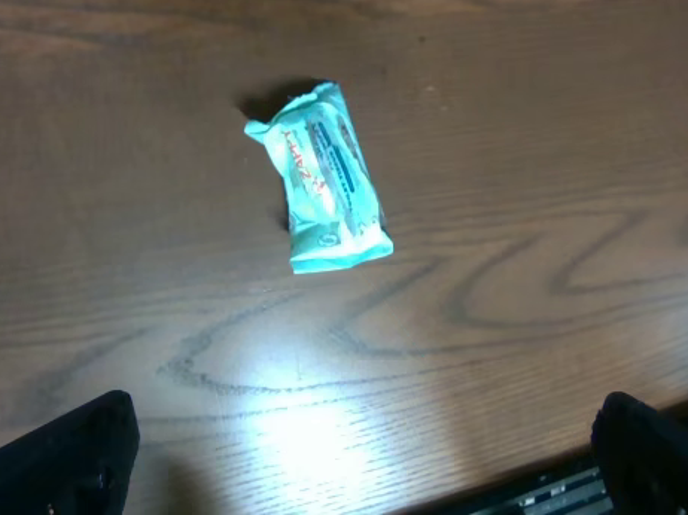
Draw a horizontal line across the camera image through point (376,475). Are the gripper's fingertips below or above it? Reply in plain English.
In the camera image, the gripper's fingertips are above point (376,475).

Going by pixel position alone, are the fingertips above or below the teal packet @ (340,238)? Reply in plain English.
The fingertips appear below the teal packet @ (340,238) in the frame.

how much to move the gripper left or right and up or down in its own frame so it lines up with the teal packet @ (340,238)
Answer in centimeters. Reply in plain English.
The sideways and vertical offset from the gripper's axis to the teal packet @ (340,238) is 1.4 centimeters left and 6.1 centimeters down.

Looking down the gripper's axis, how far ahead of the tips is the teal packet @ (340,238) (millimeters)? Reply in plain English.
For the fingertips to be even with the teal packet @ (340,238), the arm must advance 214 millimeters.

